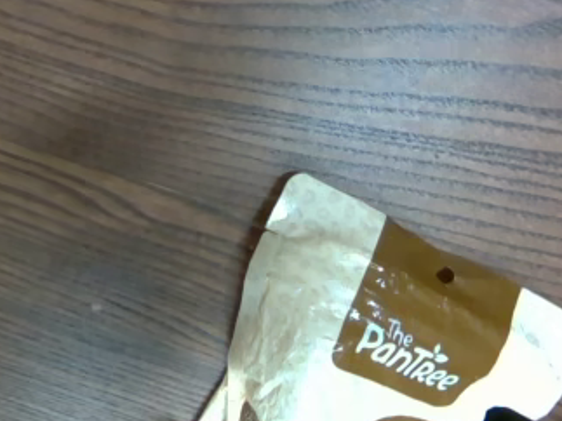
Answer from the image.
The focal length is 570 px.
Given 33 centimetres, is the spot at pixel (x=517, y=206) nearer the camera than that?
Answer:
Yes
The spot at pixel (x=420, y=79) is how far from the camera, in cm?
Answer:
That's 24.4 centimetres.
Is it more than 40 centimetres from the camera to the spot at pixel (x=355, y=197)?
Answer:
No
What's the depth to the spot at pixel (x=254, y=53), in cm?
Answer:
The depth is 23.5 centimetres.
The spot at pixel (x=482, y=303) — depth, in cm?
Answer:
About 24.9 centimetres.
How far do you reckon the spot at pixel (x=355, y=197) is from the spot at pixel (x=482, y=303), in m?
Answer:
Estimated: 0.069 metres.
